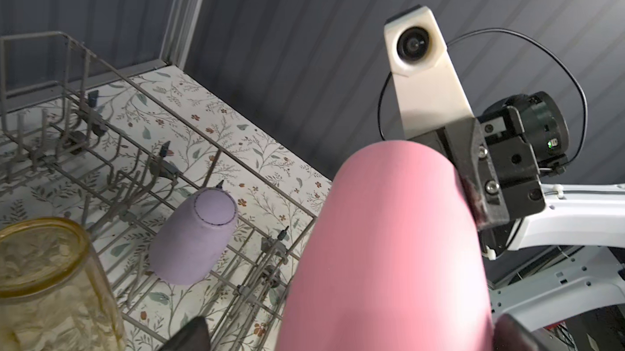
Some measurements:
### How far is the amber cup at (40, 311) beyond where the jaws currently end, along the gripper axis, in cm? Use a full sentence.
Ignoring sideways offset, the amber cup at (40, 311) is ahead of the fingertips along the gripper's axis by 6.7 cm.

### what depth is the lavender cup at (200, 235) at
I need it in cm. Tell me briefly.
The depth of the lavender cup at (200, 235) is 31.7 cm.

### Determine if the lavender cup at (200, 235) is positioned left of the end effector. Yes or no?
Yes.

